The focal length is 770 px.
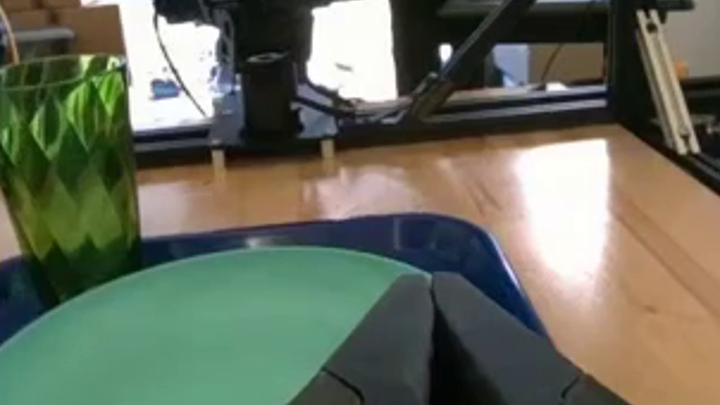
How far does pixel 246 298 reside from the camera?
0.459 meters

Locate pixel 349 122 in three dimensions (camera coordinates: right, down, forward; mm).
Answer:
(-12, -83, 795)

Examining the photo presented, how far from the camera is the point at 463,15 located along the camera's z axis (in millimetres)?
1135

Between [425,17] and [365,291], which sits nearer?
[365,291]

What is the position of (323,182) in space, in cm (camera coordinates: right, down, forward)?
(-3.4, -1.9, 70.1)

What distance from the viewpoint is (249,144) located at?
0.757 metres

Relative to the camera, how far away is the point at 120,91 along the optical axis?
44.2cm

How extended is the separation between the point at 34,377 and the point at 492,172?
0.431 metres

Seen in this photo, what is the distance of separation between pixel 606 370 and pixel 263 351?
0.186 metres

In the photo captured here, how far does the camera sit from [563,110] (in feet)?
2.611

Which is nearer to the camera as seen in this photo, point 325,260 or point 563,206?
point 325,260

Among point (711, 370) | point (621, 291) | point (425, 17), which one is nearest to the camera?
point (711, 370)

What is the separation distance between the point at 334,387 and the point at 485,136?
2.400ft

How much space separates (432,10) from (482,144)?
17.91 inches

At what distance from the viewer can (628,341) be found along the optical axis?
43.2 centimetres

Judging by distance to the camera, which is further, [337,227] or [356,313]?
[337,227]

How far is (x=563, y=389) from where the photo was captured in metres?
0.071

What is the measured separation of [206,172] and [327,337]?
36.8 cm

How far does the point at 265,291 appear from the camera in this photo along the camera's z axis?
457 millimetres

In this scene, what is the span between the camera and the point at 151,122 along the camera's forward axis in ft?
2.793

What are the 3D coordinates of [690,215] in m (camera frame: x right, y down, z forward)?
(0.247, 0.010, 0.579)

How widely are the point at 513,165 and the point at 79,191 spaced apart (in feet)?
1.332

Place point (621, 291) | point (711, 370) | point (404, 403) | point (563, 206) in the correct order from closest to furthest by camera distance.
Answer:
point (404, 403) → point (711, 370) → point (621, 291) → point (563, 206)
